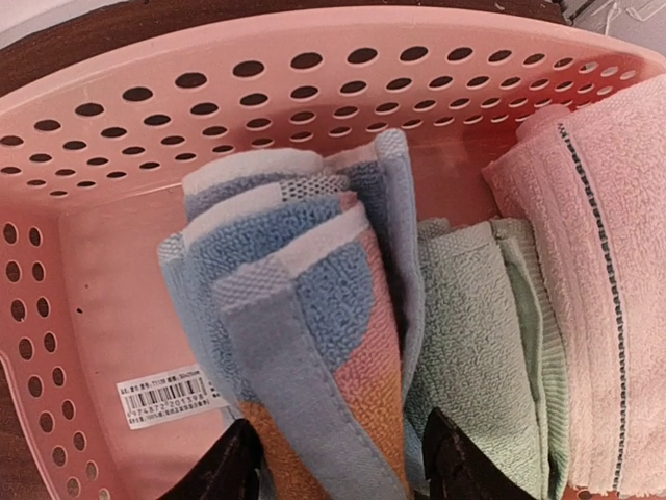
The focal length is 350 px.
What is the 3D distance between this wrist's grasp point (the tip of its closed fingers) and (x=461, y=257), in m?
0.062

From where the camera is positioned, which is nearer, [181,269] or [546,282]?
[181,269]

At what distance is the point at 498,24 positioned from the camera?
7.5 cm

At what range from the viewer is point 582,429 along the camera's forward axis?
10.2 centimetres

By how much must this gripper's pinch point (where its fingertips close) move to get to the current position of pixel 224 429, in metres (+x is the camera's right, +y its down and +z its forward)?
(-0.051, 0.025, 0.043)

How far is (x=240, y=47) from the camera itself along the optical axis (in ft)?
0.232

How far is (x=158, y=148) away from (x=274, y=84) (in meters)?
0.048

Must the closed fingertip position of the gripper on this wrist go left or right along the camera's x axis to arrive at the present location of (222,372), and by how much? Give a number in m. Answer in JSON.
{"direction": "left", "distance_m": 0.027}

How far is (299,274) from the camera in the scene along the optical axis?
63 mm

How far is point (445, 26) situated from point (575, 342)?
4.37 inches

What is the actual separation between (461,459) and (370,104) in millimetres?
108

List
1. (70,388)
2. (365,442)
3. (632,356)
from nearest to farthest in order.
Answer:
(365,442), (632,356), (70,388)

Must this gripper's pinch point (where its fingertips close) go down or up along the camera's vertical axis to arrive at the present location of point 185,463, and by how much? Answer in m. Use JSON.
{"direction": "down", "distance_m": 0.044}

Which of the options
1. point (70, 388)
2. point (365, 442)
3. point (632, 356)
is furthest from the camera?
point (70, 388)

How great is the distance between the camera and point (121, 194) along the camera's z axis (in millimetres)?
131

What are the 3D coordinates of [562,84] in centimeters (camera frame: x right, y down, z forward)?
(8.8, -6.4, 10.9)

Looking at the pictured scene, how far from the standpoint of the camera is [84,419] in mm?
116

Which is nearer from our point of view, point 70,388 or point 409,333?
point 409,333

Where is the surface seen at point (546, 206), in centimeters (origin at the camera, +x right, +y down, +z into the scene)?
(7.3, -1.4, 10.8)

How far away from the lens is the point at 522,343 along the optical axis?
0.107m

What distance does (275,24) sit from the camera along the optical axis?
68 mm

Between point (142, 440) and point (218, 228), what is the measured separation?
0.424ft

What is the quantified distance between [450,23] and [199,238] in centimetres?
7.9

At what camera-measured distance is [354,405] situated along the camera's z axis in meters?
0.064

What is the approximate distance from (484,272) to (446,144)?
0.081 m

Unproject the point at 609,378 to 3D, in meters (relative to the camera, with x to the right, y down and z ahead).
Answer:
(0.096, 0.046, 0.094)

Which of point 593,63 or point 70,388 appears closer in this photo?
point 593,63
